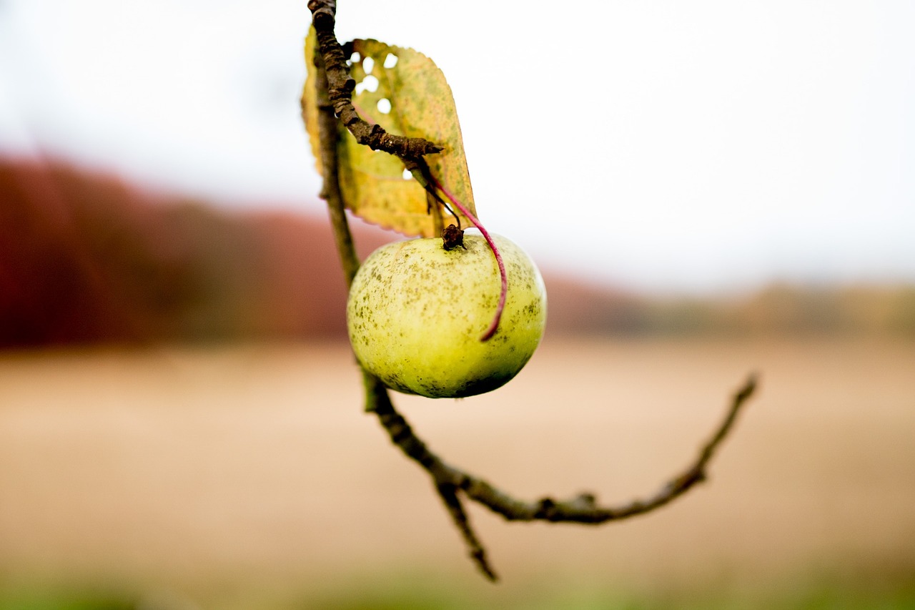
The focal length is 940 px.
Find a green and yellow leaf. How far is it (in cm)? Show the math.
Pixel: (402, 114)
Endpoints: (374, 40), (417, 234)
Span in pixels = √((417 − 374)² + (234 − 40)²) = 199 px
Real span ≈ 4.6 cm
Depth = focal length × real span / span in pixels = 940 × 4.6 / 199 = 21.7 cm
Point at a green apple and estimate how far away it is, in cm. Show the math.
Pixel: (444, 315)
Endpoints: (347, 320), (545, 310)
Span in pixels = √((545 − 347)² + (320 − 310)²) = 198 px
Real span ≈ 4.2 cm
Depth = focal length × real span / span in pixels = 940 × 4.2 / 198 = 19.9 cm
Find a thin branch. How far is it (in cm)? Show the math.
Pixel: (549, 505)
Endpoints: (395, 444), (705, 475)
Span in pixels = √((705 − 395)² + (475 − 444)²) = 312 px
Real span ≈ 7.6 cm
Depth = focal length × real span / span in pixels = 940 × 7.6 / 312 = 22.9 cm
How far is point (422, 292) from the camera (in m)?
0.199
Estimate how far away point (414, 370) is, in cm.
20.1
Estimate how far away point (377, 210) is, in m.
0.230
